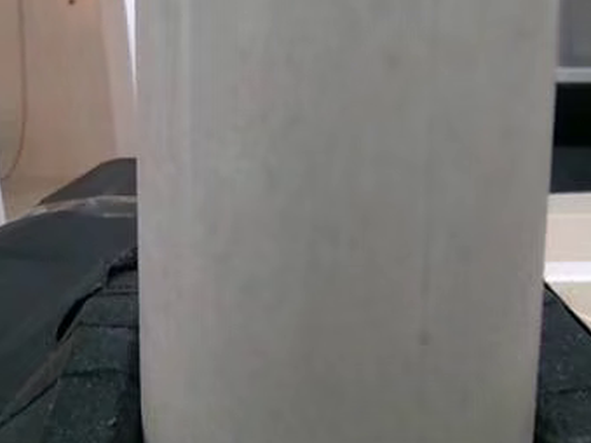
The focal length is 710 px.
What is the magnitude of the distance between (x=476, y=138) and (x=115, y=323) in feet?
0.135

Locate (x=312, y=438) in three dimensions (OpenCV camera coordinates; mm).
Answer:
(1, 17, 57)

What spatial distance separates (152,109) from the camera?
0.196 ft

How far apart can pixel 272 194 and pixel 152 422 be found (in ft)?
0.078

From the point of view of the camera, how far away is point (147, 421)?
0.063 meters

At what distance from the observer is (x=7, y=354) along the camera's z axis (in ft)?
1.348

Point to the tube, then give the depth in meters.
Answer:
(344, 136), 0.055 meters

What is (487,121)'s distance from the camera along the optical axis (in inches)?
2.30

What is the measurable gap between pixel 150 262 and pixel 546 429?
0.038 m

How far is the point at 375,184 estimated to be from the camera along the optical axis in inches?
2.20

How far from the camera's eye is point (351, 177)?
56mm

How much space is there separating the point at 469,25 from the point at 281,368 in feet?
0.102

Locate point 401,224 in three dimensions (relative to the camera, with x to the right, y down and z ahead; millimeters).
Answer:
(8, 0, 56)

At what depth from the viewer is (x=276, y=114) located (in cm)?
5.5

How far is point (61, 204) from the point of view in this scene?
71.0 centimetres
